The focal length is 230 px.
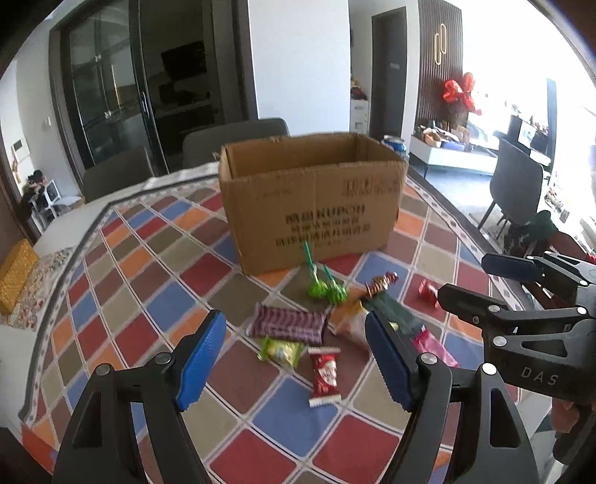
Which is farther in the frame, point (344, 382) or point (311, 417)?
point (344, 382)

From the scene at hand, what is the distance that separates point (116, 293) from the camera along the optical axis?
0.306 m

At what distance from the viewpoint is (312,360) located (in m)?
0.224

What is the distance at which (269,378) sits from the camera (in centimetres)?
22.0

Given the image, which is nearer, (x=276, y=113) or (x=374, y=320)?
(x=374, y=320)

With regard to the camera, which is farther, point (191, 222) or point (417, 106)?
point (417, 106)

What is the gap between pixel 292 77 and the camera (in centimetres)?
106.3

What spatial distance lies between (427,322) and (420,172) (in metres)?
2.460

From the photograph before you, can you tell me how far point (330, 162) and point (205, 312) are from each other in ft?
1.017

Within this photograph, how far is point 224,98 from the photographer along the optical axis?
125.7 cm

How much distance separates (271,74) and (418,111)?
180.1cm

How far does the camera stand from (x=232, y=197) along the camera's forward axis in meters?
0.229

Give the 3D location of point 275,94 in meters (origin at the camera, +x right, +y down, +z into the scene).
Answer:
(-0.120, -0.947, 1.126)

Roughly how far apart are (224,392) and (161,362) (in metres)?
0.180

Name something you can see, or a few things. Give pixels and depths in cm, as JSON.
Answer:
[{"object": "small green packet", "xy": [281, 350], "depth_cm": 23.0}, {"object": "purple striped packet", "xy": [287, 323], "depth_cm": 26.1}, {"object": "small red candy", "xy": [427, 289], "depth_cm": 26.9}, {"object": "red wrapped bar", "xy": [325, 374], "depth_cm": 20.3}, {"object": "open cardboard box", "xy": [313, 209], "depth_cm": 26.3}]

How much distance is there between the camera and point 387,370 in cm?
7.8

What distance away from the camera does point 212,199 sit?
0.495 m

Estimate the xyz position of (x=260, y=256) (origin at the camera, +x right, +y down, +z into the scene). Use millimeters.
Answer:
(-45, 5, 298)
